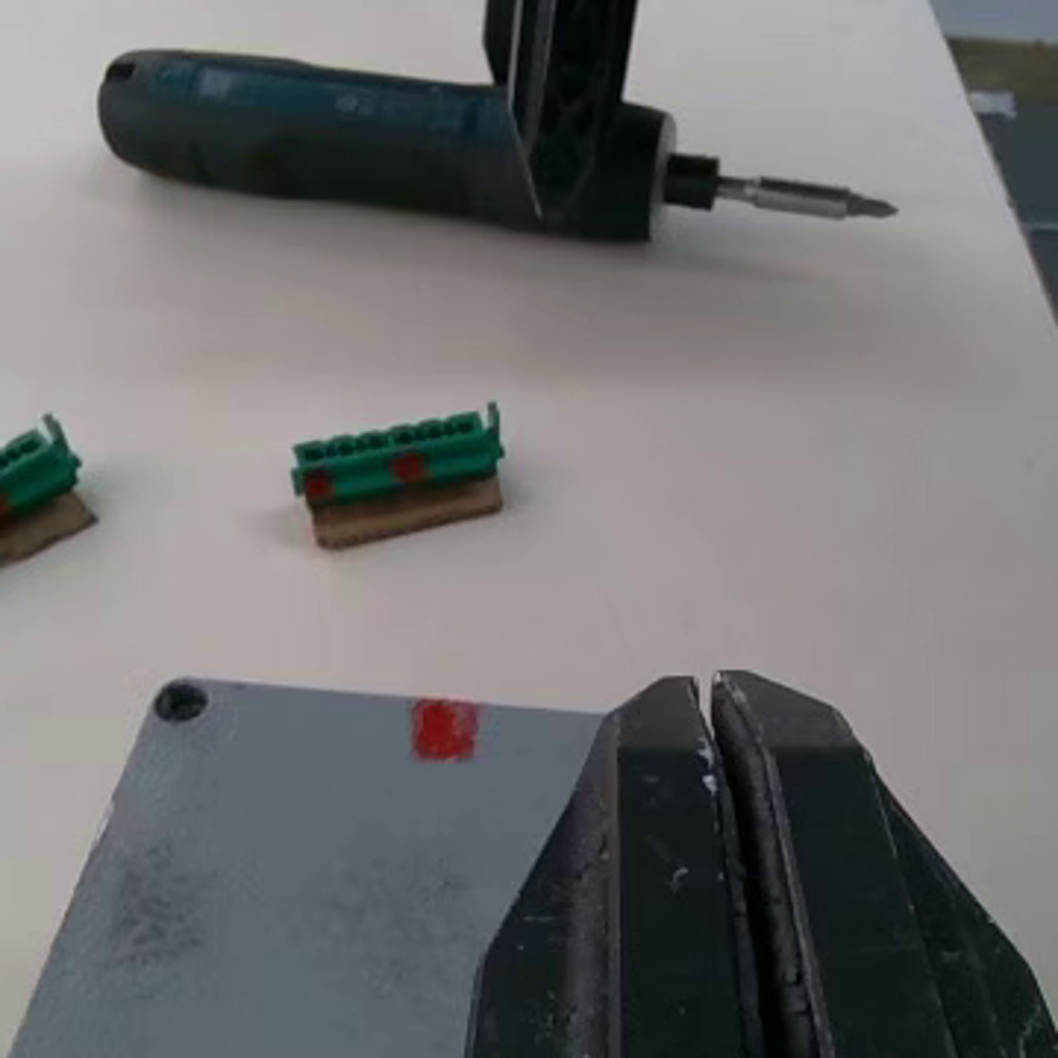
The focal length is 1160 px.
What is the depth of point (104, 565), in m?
0.24
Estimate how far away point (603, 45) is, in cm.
23.9
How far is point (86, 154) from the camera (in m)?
0.33
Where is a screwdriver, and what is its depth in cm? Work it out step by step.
Position in the image: (257, 124)
Endpoints: (102, 104), (894, 209)
Span in pixels = sqrt((894 - 102)^2 + (209 - 104)^2) = 799 px
Physical span ≈ 21.3 cm
Depth = focal length * physical span / span in pixels = 1160 * 21.3 / 799 = 30.9 cm
